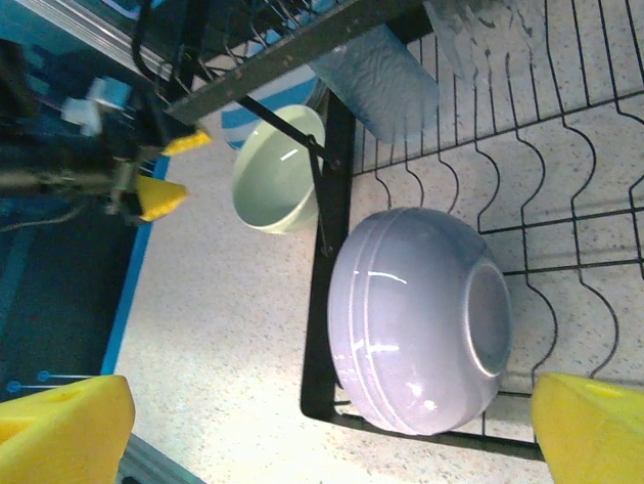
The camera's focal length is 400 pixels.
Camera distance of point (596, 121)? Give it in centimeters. About 31.8 cm from the camera.
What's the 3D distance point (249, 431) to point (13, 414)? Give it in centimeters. I'd say 44.8 cm.
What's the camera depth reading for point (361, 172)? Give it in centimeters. About 44.1 cm from the camera.
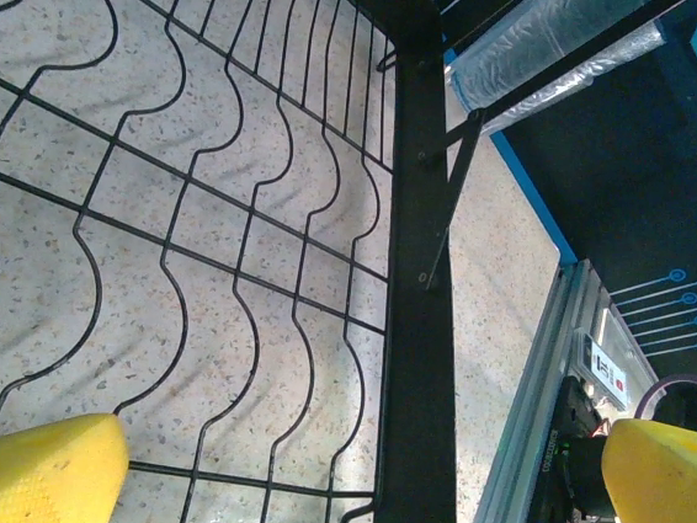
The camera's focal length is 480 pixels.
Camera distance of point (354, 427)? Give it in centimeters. About 27.8 cm from the camera.
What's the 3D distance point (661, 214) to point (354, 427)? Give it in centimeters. I'd say 49.4 cm.
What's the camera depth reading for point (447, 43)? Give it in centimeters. About 37.9 cm from the camera.
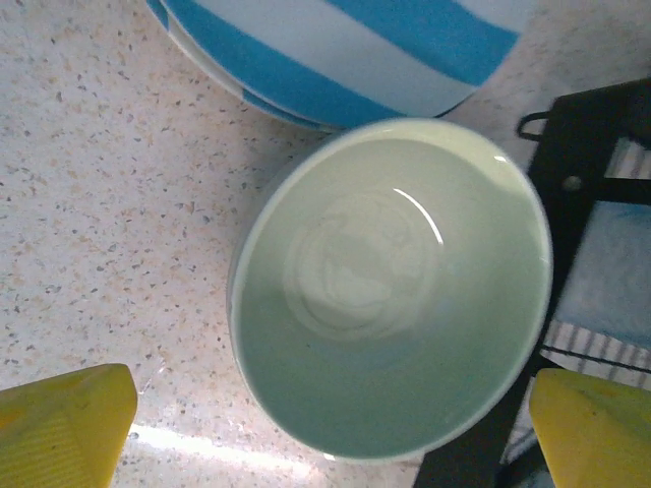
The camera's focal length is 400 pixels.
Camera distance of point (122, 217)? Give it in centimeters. About 19.2 cm from the camera.
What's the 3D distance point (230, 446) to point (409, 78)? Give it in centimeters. I'd say 22.5 cm.
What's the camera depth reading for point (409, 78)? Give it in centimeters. About 18.9 cm from the camera.
